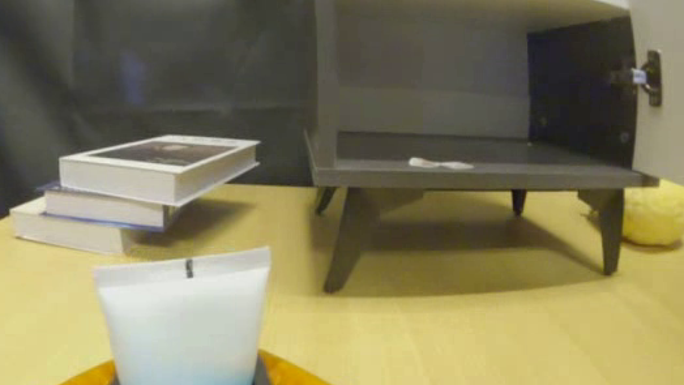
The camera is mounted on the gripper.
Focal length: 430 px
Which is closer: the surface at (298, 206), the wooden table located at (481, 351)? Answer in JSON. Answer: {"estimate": "wooden table located at (481, 351)"}
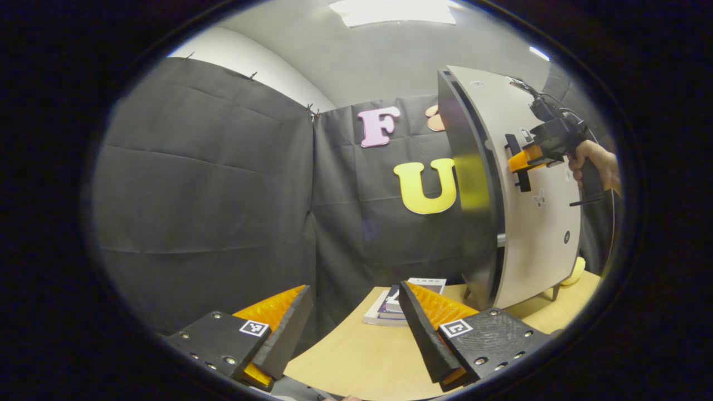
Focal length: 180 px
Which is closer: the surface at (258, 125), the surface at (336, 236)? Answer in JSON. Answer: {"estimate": "surface at (258, 125)"}
